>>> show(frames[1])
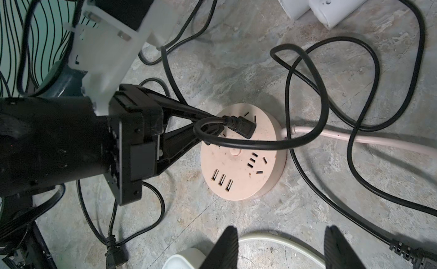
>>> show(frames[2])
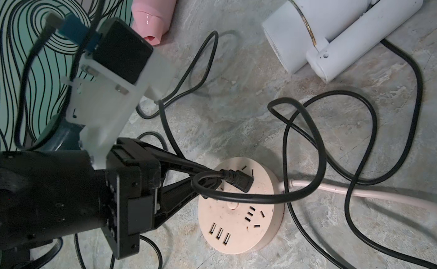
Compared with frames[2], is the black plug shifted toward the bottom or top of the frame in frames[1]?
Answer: top
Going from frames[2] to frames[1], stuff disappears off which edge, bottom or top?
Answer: top
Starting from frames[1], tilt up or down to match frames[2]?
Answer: up
